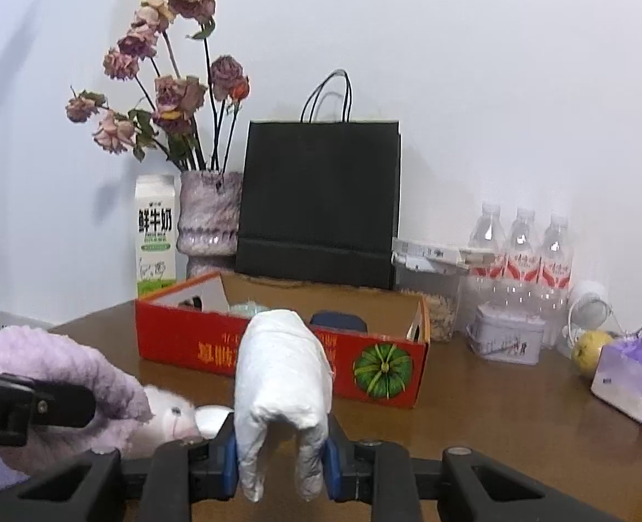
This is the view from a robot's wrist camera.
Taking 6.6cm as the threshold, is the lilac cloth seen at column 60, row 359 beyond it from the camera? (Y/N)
Y
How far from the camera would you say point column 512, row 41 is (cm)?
62cm
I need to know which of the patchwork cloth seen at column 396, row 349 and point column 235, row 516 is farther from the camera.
I can't find the patchwork cloth in this picture.
